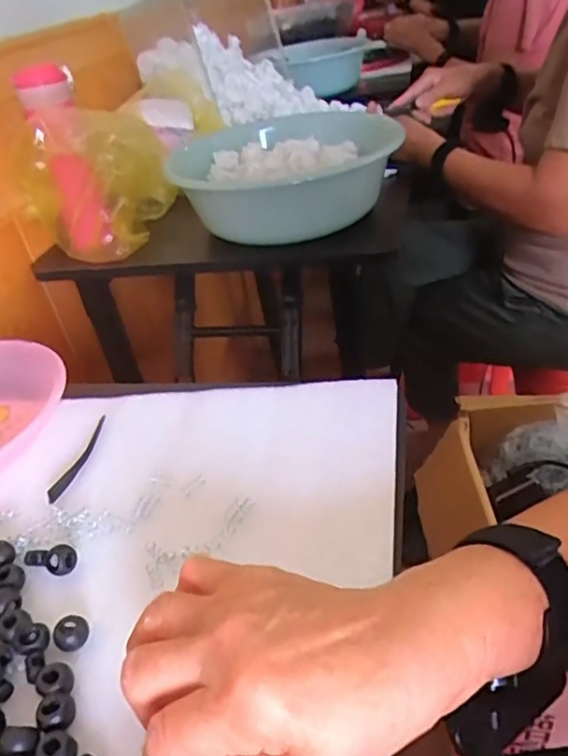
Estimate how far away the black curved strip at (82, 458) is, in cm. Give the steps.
Edge pixels: (105, 417), (47, 498)
Actual size ≈ 7.4 cm
Size in pixels = sqrt((105 - 47)^2 + (498 - 417)^2) = 100 px
Focal length ≈ 590 px
Depth = focal length * actual size / size in pixels = 590 * 7.4 / 100 = 43.7 cm
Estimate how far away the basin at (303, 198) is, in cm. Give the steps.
Edge pixels: (165, 176), (405, 133)
Actual size ≈ 31.5 cm
Size in pixels = sqrt((405 - 165)^2 + (176 - 133)^2) = 244 px
Depth = focal length * actual size / size in pixels = 590 * 31.5 / 244 = 76.2 cm
